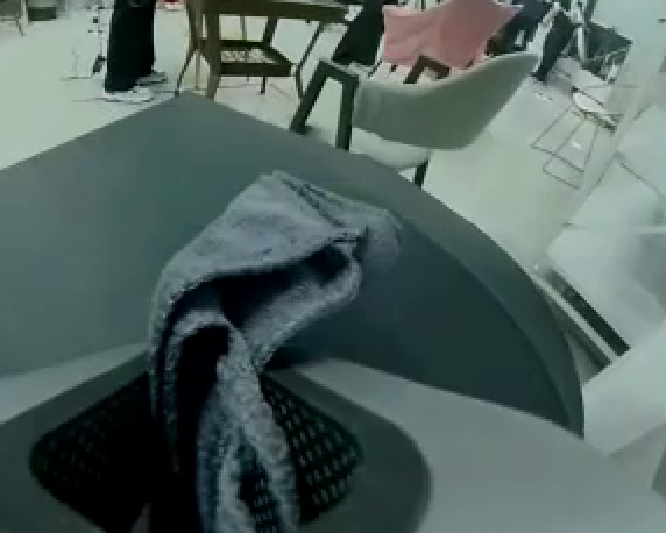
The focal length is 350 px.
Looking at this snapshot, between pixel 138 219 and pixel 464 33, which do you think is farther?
pixel 464 33

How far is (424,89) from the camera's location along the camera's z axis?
678mm

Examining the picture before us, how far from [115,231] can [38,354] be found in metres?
0.08

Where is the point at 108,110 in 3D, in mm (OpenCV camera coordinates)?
(-1109, -765, 1407)

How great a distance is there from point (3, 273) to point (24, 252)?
0.057 ft

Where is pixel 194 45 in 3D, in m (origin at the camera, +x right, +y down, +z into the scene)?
(-0.636, -1.085, 1.416)

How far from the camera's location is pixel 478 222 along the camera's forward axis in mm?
1677

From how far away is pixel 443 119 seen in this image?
0.74 meters

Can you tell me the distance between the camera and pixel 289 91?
1949mm

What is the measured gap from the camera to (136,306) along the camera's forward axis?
0.16m

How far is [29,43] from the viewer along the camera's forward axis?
1.69 m

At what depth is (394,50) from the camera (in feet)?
6.81

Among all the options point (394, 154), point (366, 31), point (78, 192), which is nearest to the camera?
point (78, 192)

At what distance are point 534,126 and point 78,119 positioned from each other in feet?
11.03

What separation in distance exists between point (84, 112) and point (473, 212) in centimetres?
199.2

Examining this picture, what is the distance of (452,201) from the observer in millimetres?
1738

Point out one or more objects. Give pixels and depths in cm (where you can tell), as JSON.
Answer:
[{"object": "umbrella", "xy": [8, 250], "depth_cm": 14.1}, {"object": "cloth", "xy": [252, 285]}]

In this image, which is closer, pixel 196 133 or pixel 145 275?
pixel 145 275
